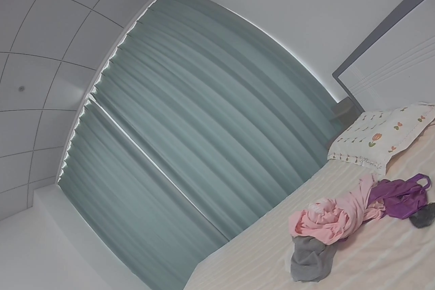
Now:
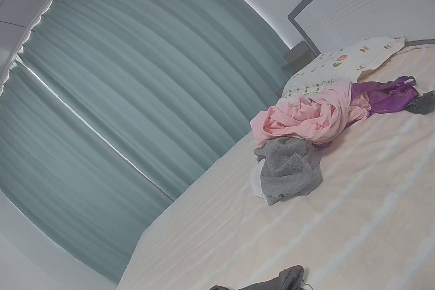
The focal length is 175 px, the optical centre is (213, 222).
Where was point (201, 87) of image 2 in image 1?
[255, 142]
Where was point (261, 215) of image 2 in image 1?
[286, 288]
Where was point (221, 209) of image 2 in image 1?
[263, 271]
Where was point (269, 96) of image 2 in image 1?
[317, 148]
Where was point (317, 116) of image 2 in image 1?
[336, 221]
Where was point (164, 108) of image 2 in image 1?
[223, 160]
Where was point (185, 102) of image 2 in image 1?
[242, 155]
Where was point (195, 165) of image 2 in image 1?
[248, 210]
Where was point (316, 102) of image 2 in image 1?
[337, 208]
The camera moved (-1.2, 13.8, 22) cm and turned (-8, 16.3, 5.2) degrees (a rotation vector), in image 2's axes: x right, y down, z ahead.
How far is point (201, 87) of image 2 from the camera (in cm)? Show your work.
Same point in image 1: (255, 142)
Lens distortion: too large to triangulate
Depth by eye ≈ 117.8 cm
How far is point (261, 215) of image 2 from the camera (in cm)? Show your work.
Same point in image 1: (286, 288)
Lens distortion: too large to triangulate
Depth by eye ≈ 38.5 cm
